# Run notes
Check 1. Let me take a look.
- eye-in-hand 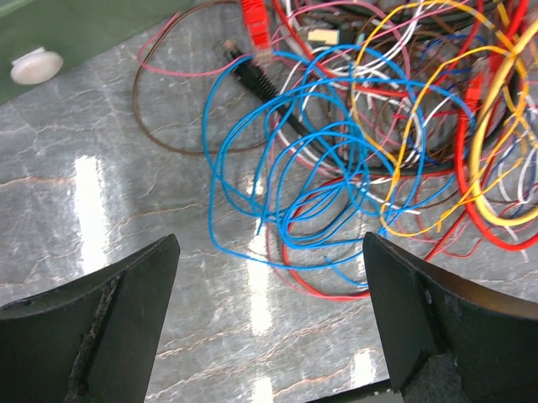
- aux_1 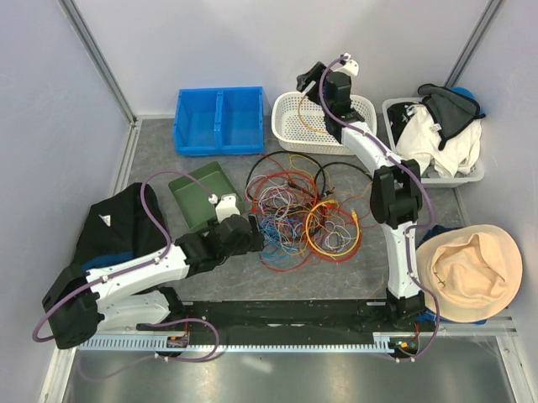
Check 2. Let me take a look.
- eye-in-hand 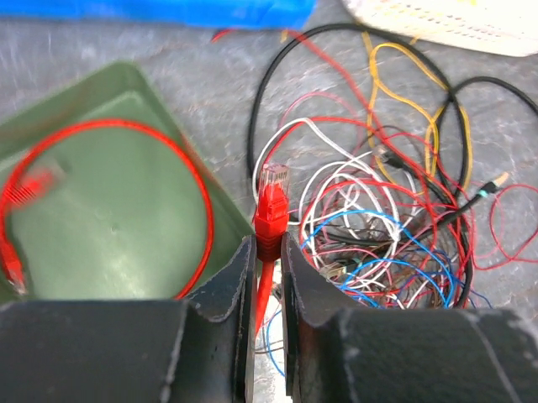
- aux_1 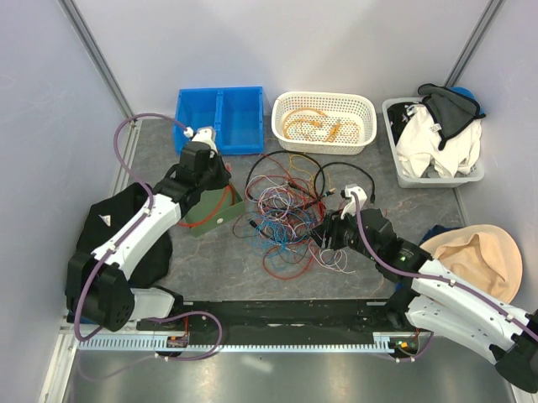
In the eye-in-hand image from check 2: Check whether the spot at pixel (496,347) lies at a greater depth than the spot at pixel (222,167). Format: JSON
{"estimate": false}

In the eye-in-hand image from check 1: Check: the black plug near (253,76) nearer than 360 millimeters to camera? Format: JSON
{"estimate": true}

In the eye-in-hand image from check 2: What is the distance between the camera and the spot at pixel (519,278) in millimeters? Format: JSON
{"estimate_mm": 421}

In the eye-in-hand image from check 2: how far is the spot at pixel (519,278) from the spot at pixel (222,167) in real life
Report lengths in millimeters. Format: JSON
{"estimate_mm": 402}

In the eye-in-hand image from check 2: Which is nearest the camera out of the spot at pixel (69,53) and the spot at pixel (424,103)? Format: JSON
{"estimate": "spot at pixel (69,53)"}

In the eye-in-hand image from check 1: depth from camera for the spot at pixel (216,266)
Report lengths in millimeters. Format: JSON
{"estimate_mm": 218}

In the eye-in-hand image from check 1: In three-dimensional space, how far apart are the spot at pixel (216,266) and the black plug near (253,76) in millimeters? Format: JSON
{"estimate_mm": 123}

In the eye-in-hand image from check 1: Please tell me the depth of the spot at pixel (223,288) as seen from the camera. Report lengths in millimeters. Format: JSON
{"estimate_mm": 221}

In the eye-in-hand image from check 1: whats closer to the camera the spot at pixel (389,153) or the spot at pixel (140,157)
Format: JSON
{"estimate": "spot at pixel (140,157)"}

